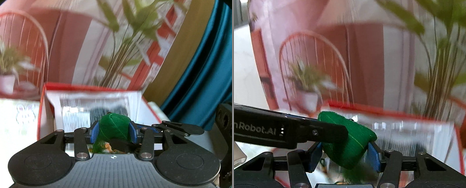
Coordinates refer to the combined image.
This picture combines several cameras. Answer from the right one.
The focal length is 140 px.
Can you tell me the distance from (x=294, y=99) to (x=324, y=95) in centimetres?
23.1

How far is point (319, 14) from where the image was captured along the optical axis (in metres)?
0.437

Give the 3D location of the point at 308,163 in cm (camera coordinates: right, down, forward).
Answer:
(-2.7, 4.6, 8.5)

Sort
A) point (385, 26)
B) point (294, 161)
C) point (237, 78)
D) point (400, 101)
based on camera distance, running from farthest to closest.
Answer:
point (237, 78)
point (400, 101)
point (385, 26)
point (294, 161)

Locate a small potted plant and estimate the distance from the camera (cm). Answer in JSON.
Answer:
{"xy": [306, 90], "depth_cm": 61.3}

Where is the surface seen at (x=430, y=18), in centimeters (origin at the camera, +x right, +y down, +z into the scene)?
(21.0, -20.2, 30.3)

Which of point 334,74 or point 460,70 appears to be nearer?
point 460,70

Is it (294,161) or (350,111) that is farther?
(350,111)

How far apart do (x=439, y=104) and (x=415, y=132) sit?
207 millimetres

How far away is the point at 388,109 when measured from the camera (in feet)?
1.626

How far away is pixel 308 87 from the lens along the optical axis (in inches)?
23.57

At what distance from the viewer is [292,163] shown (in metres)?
0.072

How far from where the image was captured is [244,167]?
58 mm

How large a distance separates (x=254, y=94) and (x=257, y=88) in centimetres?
5.0

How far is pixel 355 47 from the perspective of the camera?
43.3cm

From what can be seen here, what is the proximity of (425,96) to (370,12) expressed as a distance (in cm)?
29.9

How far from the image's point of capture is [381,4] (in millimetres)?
338

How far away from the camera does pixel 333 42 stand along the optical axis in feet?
1.505
